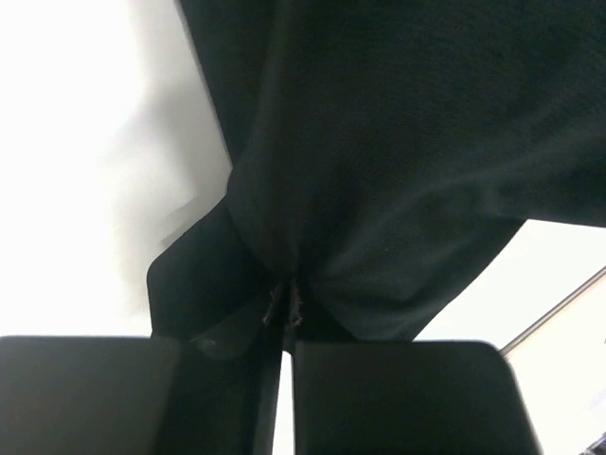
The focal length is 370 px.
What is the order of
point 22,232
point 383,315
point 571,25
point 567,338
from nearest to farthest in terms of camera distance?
point 22,232 < point 571,25 < point 383,315 < point 567,338

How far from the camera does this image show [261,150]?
120 mm

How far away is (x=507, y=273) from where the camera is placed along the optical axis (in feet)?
0.772

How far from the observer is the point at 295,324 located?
0.089 m

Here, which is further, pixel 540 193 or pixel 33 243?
pixel 540 193

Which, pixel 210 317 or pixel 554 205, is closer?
pixel 210 317

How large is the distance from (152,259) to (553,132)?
0.165m

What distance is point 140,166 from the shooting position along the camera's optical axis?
111mm

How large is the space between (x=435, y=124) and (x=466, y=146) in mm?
19

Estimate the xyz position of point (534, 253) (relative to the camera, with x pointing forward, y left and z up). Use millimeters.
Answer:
(238, -149, -15)

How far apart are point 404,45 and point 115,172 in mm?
96

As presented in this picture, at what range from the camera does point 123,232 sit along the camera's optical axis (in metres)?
0.118

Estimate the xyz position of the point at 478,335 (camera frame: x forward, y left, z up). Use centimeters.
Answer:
(25.7, -12.2, -7.2)

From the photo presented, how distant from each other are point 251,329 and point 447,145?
10.0 centimetres

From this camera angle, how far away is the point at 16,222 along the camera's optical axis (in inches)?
4.08

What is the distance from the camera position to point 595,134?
0.515 ft

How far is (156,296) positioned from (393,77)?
11.0cm

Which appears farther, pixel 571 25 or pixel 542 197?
pixel 542 197

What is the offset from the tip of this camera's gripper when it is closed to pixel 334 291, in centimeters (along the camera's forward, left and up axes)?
(1.2, -2.0, -1.0)

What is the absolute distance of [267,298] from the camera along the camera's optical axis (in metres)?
0.107

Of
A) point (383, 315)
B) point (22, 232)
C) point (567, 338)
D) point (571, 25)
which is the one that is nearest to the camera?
point (22, 232)

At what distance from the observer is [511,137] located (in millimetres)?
148

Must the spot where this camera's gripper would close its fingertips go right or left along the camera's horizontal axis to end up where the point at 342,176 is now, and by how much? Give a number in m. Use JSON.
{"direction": "right", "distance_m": 0.020}

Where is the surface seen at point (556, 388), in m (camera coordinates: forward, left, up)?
(0.373, -0.257, -0.159)

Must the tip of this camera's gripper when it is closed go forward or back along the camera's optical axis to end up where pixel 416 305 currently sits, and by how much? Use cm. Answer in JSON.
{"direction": "forward", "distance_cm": 3.9}

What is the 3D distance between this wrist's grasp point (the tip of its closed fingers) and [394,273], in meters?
0.052
